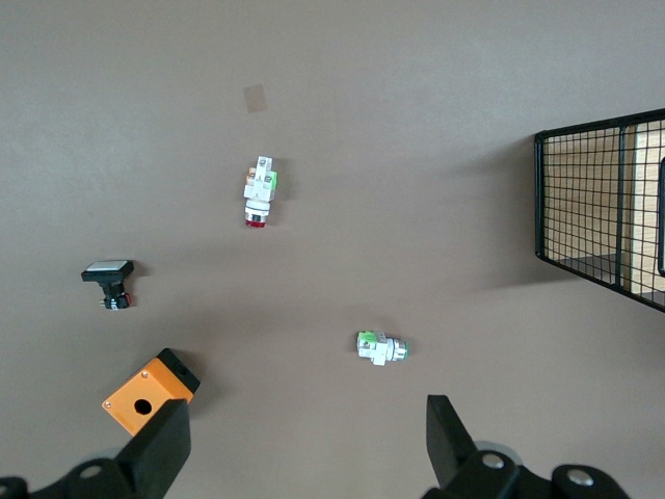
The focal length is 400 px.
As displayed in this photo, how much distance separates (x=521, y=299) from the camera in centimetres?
53.4

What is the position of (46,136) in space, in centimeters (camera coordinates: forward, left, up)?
(48.4, 35.1, 14.2)

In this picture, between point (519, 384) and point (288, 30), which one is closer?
point (288, 30)

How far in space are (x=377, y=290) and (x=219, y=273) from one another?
0.207 metres

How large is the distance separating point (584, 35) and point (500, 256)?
0.898 ft

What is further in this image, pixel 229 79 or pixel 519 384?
pixel 519 384

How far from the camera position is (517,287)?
1.740 feet

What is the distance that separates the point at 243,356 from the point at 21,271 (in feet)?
1.012

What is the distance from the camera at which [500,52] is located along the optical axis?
468 millimetres

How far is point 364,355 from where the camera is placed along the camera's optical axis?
51.8 cm

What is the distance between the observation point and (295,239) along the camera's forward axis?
0.515 m

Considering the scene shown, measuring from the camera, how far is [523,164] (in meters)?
0.496

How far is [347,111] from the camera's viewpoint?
0.481 m

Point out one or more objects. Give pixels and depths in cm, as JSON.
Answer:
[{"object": "orange block", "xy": [149, 387], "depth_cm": 48.9}]

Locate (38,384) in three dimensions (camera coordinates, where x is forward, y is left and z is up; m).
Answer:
(0.556, 0.414, -0.181)

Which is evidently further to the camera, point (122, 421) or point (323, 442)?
point (323, 442)

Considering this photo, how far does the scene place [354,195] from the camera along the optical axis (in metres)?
0.503

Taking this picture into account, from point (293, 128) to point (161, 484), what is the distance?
42.3 cm
